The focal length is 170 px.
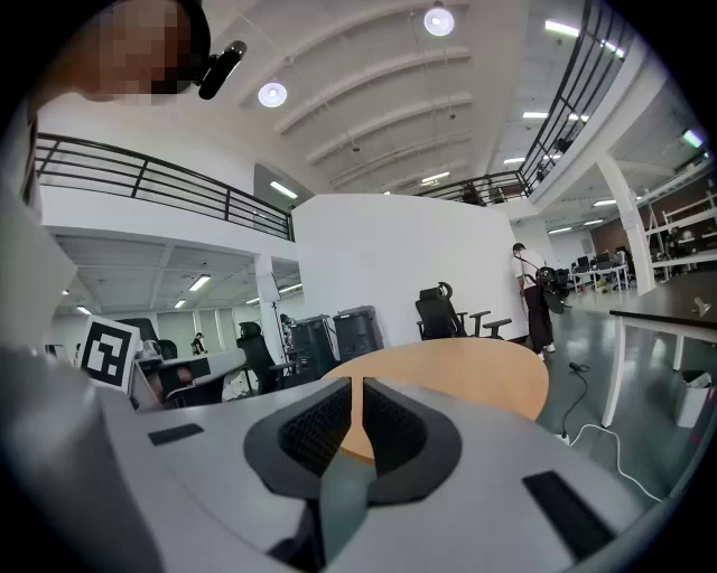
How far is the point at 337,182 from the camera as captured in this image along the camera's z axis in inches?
244.02

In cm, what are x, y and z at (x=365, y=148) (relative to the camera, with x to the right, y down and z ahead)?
(34.4, -510.9, 496.4)

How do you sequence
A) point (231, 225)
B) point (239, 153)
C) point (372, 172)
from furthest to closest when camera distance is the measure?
point (372, 172)
point (239, 153)
point (231, 225)

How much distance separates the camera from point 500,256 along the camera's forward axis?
7.496ft

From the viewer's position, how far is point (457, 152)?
17.228 feet

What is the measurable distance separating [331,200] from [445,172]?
6.333 m

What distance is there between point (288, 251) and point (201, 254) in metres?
1.719

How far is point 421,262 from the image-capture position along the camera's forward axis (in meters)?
2.687

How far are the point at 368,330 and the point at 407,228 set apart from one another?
6.071 feet

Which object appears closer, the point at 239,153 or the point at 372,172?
the point at 239,153

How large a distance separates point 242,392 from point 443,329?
3.235 meters

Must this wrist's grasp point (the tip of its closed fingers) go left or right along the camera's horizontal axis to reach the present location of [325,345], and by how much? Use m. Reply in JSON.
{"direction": "left", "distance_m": 0.484}

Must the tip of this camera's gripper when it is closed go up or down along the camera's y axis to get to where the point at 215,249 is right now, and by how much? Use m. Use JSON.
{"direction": "up", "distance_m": 0.713}

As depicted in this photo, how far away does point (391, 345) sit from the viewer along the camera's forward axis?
279.1 cm

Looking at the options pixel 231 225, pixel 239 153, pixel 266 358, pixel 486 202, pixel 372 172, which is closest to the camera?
pixel 266 358

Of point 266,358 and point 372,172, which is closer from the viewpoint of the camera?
point 266,358

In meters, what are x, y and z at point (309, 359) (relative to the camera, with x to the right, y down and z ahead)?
(-0.723, 1.057, 2.515)

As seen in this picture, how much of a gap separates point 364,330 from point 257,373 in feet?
4.514

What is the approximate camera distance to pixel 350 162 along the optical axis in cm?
552.5

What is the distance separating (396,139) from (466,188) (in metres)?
3.055

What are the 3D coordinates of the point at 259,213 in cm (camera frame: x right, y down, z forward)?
(-208.3, -171.0, 319.1)

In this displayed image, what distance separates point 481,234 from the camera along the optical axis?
2.380m

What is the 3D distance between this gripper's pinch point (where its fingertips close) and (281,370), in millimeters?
1521

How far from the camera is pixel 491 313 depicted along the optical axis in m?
2.307

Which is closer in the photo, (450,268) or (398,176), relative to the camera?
(450,268)

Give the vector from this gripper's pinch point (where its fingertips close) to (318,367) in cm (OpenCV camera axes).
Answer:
(-56.6, 110.5, 235.5)

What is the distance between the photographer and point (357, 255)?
3.088m
